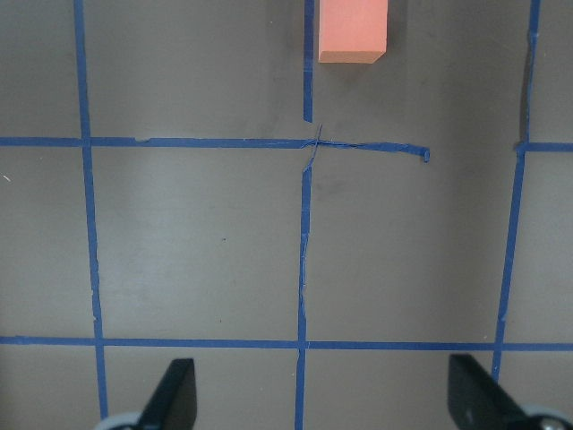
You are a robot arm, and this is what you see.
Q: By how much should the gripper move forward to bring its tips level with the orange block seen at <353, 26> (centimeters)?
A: 23.7
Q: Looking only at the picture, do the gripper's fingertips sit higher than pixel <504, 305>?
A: no
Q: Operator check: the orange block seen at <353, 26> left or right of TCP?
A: right
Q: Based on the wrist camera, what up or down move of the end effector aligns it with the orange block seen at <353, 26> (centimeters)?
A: 20.9 up
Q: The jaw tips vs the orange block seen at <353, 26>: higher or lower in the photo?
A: lower
